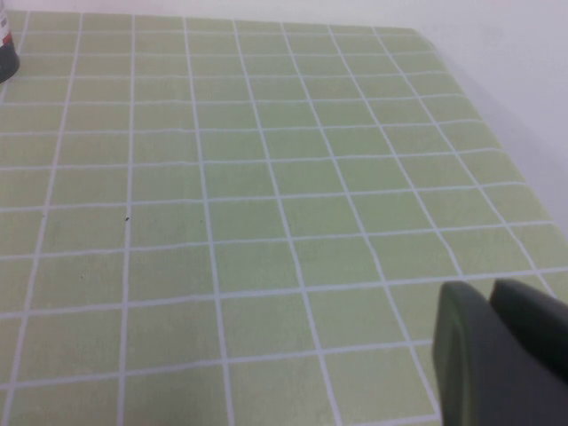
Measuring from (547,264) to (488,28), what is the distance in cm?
33.8

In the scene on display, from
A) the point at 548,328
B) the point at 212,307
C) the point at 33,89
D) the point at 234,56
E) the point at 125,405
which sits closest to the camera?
the point at 548,328

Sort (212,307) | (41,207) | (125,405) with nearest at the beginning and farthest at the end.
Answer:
(125,405)
(212,307)
(41,207)

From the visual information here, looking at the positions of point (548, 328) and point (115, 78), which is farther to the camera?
point (115, 78)

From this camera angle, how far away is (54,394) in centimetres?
24.3

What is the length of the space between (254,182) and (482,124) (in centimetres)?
21.9

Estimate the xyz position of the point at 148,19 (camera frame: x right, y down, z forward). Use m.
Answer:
(-0.127, -0.198, 0.536)

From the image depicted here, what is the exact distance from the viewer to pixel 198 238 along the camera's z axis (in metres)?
0.323

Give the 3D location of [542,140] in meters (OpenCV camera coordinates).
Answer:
(0.327, -0.096, 0.661)

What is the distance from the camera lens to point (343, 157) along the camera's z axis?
400 millimetres

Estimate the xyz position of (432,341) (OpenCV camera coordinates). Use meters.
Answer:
(0.083, 0.065, 0.284)

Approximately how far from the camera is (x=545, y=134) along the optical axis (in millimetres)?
656

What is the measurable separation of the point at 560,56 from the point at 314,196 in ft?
1.328

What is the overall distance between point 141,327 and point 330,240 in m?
0.127

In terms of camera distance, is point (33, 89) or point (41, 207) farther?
point (33, 89)

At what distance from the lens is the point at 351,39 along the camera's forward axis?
554 mm

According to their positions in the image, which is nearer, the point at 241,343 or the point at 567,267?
the point at 241,343

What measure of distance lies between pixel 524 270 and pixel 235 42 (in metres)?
0.340

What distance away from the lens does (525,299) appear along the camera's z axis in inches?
4.10

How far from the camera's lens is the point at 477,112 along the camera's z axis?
1.555ft

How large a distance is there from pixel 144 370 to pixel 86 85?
0.895 feet

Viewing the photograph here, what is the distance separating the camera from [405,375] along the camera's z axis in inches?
10.55

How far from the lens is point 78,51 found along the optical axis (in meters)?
0.476
